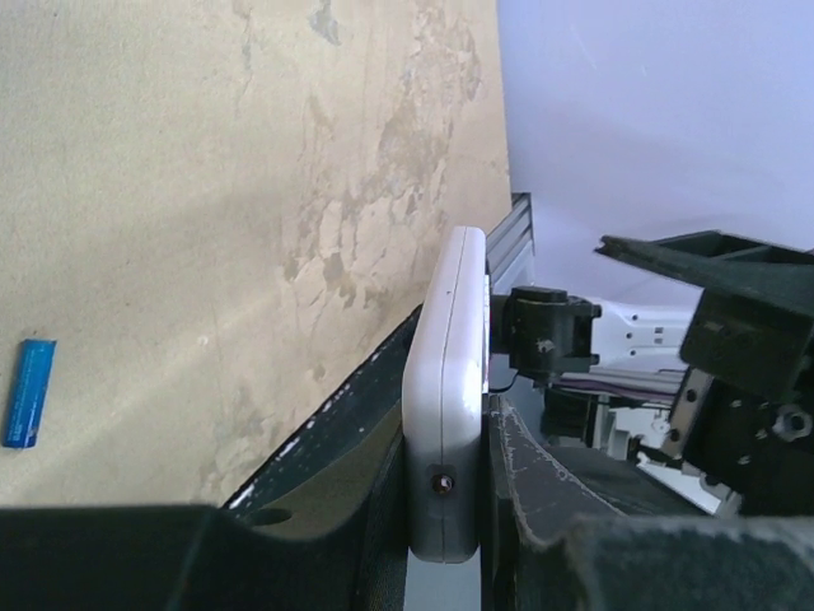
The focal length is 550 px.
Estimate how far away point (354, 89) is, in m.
0.409
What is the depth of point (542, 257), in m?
0.858
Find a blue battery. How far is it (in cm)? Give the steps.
Pixel: (37, 349)
Edge pixels: (18, 448), (39, 340)
Size in the image = sqrt((39 - 18)^2 + (448 - 340)^2) = 110 px
Actual size ≈ 4.2 cm
Distance = focal length * actual size / size in the image = 550 * 4.2 / 110 = 21.0 cm
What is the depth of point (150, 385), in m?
0.272
